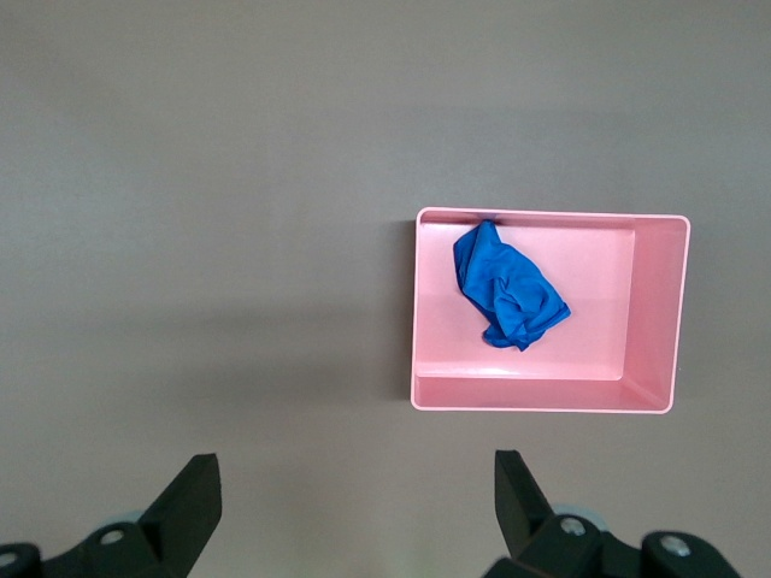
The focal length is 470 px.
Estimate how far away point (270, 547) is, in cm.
69.0
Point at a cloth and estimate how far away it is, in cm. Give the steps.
Pixel: (508, 289)
Opposite edges: (460, 237), (538, 338)
Apparent size = √((538 - 460)² + (338 - 237)²) = 128 px
Real size ≈ 17.1 cm
Distance = focal length · real size / apparent size = 470 · 17.1 / 128 = 62.8 cm
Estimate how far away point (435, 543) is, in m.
0.693
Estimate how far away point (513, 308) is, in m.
0.601
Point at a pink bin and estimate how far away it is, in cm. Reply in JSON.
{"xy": [663, 313], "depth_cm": 58.6}
